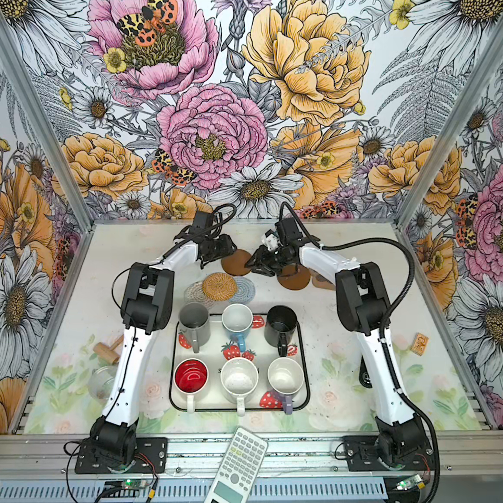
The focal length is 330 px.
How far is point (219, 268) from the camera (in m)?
1.10
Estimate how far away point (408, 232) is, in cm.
126.4
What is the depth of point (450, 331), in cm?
100.6
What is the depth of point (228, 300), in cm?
101.1
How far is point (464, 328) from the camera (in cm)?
95.4
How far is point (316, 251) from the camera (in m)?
0.81
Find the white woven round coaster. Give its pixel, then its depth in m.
(193, 293), 1.032 m
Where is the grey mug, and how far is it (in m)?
(194, 328), 0.849 m
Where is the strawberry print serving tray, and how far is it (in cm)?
(221, 346), 92.3 cm
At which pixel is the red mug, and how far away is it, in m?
(191, 375), 0.845 m
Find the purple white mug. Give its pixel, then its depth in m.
(285, 375), 0.862 m
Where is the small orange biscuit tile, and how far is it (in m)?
(419, 342), 0.921 m
